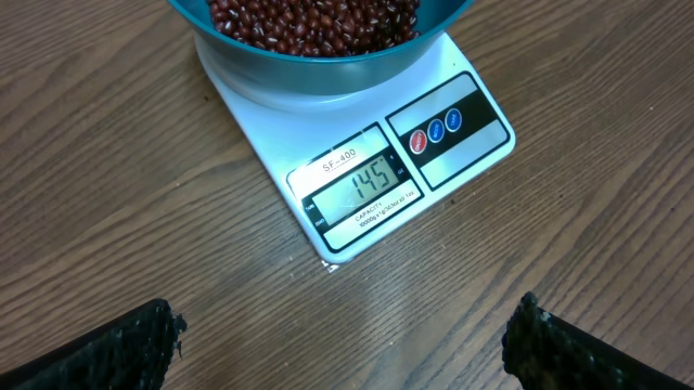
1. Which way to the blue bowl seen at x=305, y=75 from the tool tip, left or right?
Left
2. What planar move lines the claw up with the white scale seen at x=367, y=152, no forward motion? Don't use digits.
Right twelve millimetres, up zero millimetres
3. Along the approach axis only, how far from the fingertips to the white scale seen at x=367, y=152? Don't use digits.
One hundred thirty-nine millimetres
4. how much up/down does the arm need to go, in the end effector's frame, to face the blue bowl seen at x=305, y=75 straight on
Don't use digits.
Up fifty-two millimetres
